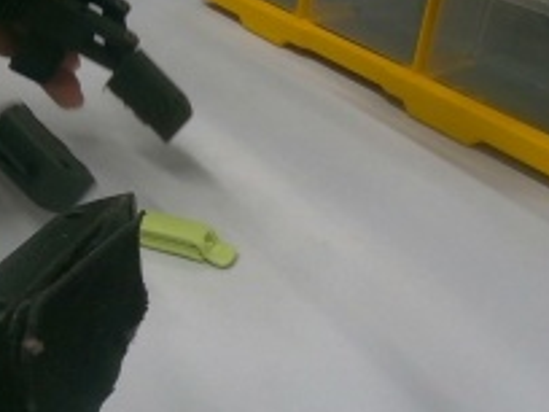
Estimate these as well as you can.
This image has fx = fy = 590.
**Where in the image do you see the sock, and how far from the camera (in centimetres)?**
I don't see any sock in this image.

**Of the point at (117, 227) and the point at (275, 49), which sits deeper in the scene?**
the point at (275, 49)

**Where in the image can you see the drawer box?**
(499, 9)

